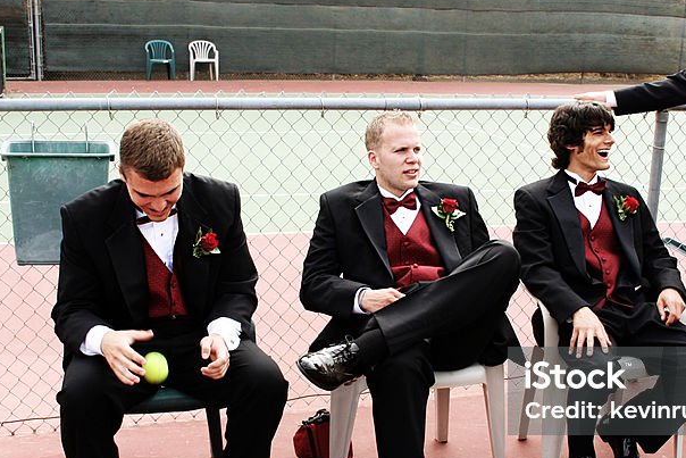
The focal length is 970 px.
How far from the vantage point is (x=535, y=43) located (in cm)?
2128

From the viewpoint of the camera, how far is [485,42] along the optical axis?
20875 mm

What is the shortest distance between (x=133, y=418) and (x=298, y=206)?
15.0 ft

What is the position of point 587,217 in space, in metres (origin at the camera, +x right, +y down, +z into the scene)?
(1.02, -0.05, 3.98)

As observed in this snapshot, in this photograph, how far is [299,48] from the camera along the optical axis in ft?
64.6

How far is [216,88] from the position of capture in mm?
18425

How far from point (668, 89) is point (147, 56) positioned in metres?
15.6

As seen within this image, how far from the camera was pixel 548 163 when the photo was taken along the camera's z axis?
36.6 feet

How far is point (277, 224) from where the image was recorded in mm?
8172

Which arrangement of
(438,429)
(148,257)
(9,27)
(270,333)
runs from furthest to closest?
(9,27) → (270,333) → (438,429) → (148,257)

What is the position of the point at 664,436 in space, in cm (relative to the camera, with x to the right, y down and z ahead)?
(124, 80, 364)

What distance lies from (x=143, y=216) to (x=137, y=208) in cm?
3

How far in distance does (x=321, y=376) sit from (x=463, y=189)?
1.12m

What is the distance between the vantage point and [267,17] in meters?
19.5

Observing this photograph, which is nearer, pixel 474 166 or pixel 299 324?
pixel 299 324

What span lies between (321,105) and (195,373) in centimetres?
127

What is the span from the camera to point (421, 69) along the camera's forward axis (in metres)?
20.6

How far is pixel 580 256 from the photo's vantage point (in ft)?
12.8

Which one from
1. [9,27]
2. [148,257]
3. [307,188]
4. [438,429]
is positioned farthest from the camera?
[9,27]

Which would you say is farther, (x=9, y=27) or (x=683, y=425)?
(x=9, y=27)

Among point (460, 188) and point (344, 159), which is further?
point (344, 159)

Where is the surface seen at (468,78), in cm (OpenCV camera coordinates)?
(273, -325, 2096)

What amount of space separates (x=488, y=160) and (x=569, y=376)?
7.37m
